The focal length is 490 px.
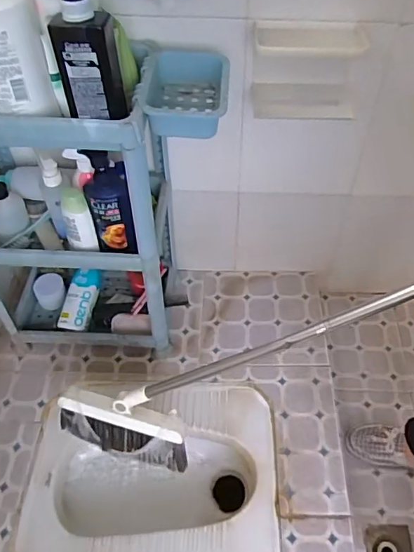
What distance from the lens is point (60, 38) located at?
591mm

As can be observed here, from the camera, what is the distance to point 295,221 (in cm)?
115.0

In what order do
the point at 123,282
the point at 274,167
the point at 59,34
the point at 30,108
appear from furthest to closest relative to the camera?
1. the point at 123,282
2. the point at 274,167
3. the point at 30,108
4. the point at 59,34

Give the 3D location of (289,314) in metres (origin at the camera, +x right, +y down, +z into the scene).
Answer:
(0.207, 0.092, 1.227)

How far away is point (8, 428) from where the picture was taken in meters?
1.109

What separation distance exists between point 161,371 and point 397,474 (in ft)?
1.866

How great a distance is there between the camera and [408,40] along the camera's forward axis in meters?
0.760

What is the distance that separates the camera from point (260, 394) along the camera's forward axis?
3.706 feet

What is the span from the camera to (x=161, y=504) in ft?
3.752

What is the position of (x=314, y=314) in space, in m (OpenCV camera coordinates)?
(0.273, 0.093, 1.236)

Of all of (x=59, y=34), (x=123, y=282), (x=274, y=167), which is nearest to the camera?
(x=59, y=34)

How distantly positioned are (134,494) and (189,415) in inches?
8.49

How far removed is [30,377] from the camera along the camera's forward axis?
115.8 cm

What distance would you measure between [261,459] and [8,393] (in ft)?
1.906

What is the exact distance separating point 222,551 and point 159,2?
963 mm

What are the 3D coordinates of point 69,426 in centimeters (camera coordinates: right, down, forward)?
(-23.9, 25.9, 91.2)

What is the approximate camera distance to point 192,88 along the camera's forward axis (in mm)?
792

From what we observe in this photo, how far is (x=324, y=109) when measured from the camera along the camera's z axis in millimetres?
799

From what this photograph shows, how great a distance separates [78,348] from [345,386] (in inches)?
25.71

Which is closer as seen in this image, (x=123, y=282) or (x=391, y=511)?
(x=391, y=511)

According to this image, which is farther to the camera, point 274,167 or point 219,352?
point 219,352

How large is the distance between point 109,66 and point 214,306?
29.02 inches
